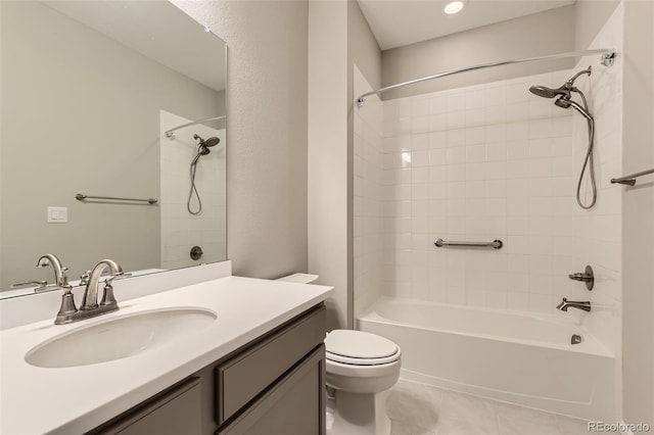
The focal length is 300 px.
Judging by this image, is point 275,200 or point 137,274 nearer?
point 137,274

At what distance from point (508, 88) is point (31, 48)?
9.21ft

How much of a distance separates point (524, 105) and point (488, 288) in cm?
148

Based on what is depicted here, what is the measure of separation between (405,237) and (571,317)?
4.32 feet

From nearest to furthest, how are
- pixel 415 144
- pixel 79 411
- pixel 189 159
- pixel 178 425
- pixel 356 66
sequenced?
1. pixel 79 411
2. pixel 178 425
3. pixel 189 159
4. pixel 356 66
5. pixel 415 144

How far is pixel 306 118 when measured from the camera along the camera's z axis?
6.82 ft

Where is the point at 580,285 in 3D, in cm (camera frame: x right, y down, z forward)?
(177, 47, 208)

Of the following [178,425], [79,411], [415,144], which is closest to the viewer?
[79,411]

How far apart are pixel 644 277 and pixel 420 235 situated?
1.44 meters

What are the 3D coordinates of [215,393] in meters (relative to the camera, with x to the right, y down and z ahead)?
(-0.25, 0.39, 0.67)

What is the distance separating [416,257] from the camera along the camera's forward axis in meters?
2.67

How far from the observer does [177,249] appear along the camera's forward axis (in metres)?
1.20

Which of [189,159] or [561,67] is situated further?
[561,67]

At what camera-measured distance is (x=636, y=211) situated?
142 centimetres

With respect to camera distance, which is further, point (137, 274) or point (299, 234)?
point (299, 234)

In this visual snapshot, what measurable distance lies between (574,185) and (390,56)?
1.87 m

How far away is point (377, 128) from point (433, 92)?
0.58m

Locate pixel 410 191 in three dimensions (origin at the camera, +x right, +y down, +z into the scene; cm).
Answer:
(75, -24, 269)

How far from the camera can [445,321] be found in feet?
8.12

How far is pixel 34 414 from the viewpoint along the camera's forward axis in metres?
0.41

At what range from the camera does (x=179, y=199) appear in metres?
1.21

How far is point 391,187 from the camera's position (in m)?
2.76

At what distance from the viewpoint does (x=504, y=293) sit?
7.80 ft
